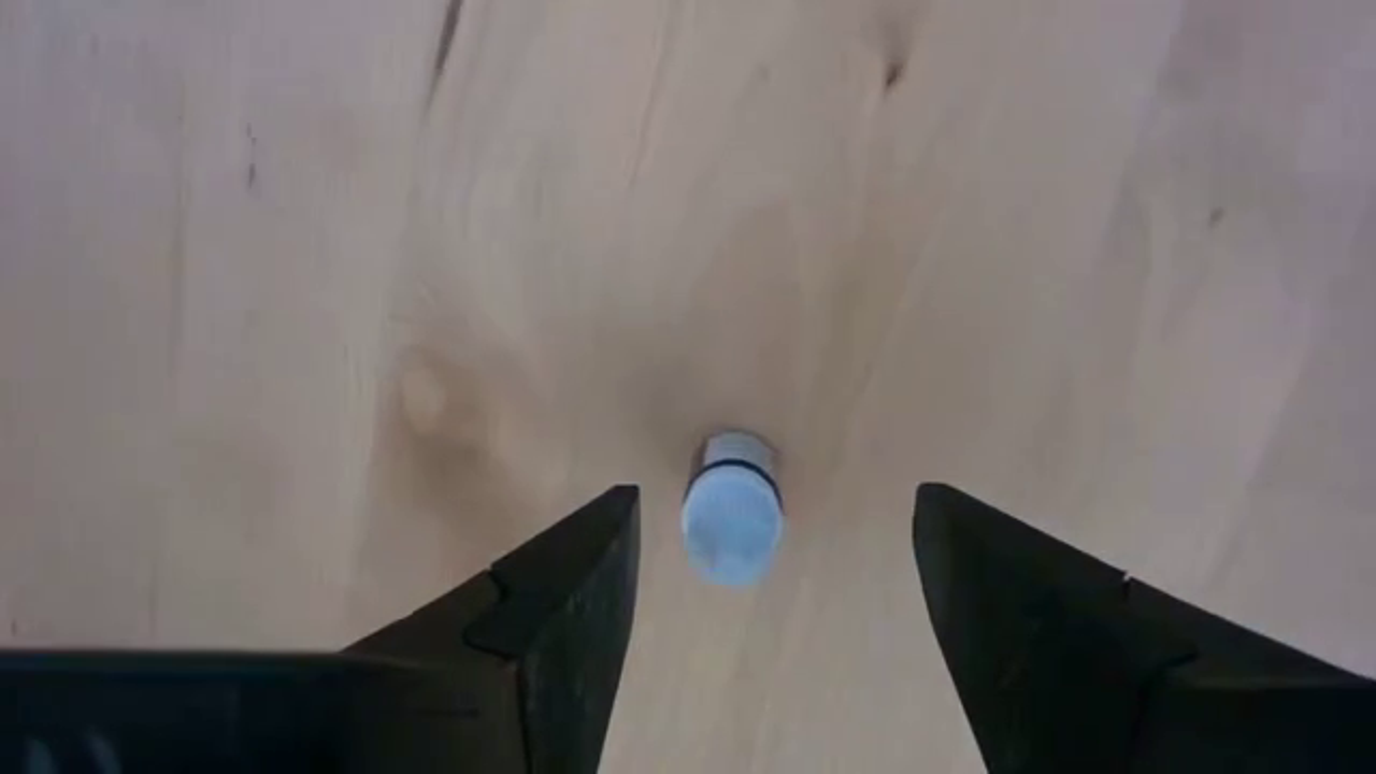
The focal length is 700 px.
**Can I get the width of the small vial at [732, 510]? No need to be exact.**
17 millimetres

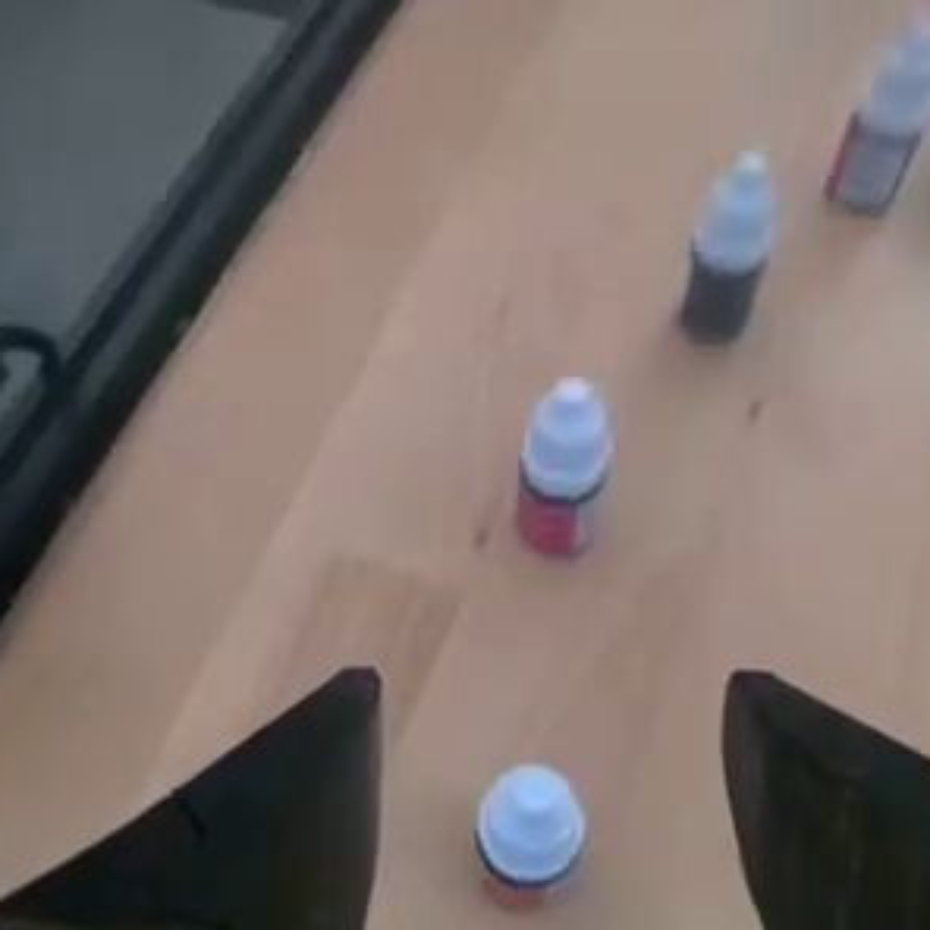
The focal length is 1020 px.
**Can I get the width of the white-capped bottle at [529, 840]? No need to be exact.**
21 millimetres

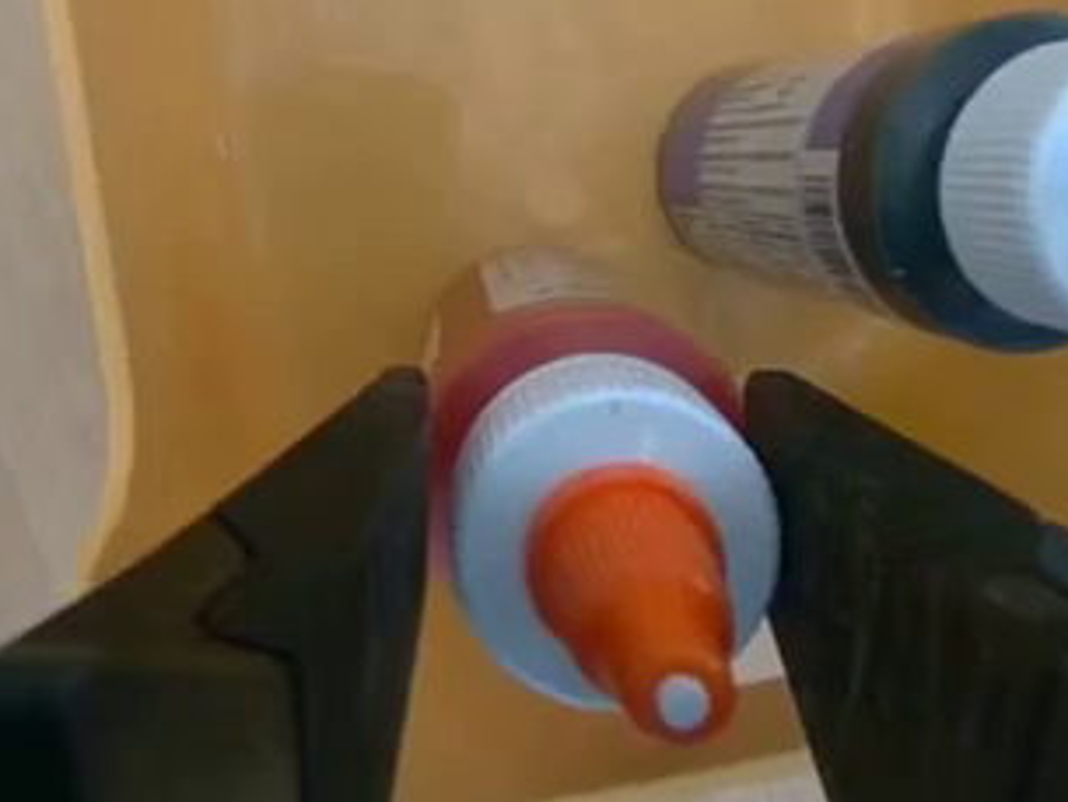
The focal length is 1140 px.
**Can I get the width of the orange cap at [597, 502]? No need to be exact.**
14 millimetres

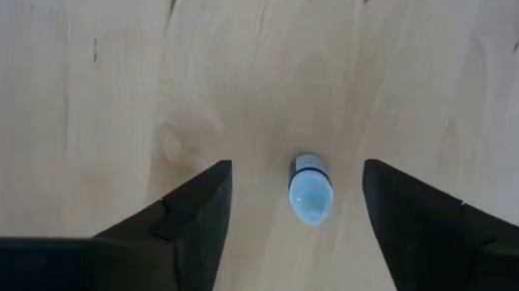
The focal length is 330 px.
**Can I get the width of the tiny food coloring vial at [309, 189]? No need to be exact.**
17 millimetres

